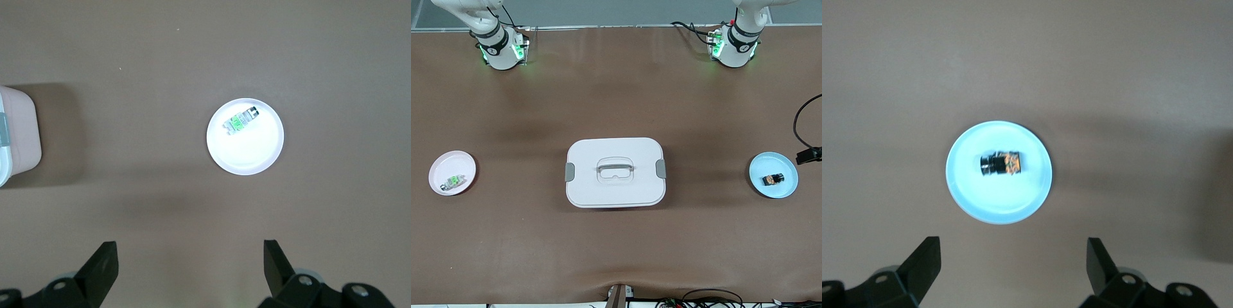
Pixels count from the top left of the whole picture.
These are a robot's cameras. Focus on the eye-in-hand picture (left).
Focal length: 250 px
Q1. How wide must the gripper open to fit around the pink plate seen at (257,157)?
A1. about 18.6 cm

